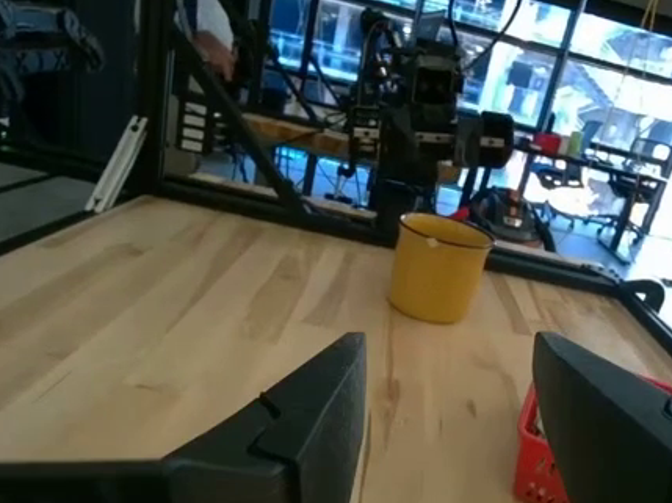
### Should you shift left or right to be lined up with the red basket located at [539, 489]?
right

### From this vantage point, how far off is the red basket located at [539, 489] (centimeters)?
32.3

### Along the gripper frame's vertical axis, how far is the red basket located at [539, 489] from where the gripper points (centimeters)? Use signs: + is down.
18.6

